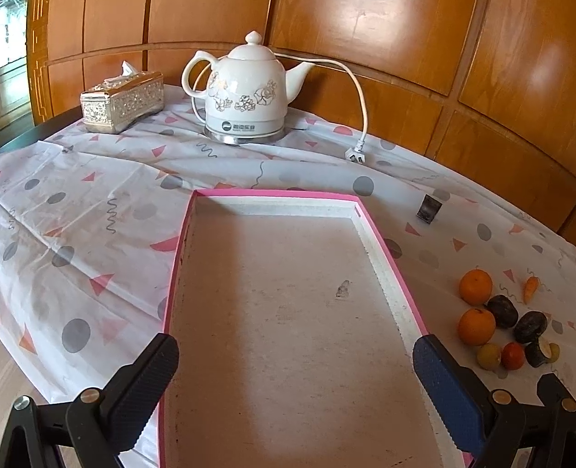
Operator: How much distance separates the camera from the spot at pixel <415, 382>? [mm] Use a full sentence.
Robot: The camera sees the spot at pixel <415, 382> at a depth of 183 mm.
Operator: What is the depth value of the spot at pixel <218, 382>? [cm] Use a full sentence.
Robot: In camera coordinates, the spot at pixel <218, 382> has a depth of 16.9 cm.
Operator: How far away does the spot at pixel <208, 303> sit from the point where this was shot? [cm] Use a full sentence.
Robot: The spot at pixel <208, 303> sits 21.7 cm from the camera.
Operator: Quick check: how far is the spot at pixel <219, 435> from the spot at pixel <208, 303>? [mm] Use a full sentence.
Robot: The spot at pixel <219, 435> and the spot at pixel <208, 303> are 106 mm apart.
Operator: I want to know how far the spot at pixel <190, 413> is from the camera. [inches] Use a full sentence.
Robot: The depth of the spot at pixel <190, 413> is 5.8 in.
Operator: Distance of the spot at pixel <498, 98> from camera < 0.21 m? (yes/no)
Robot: no
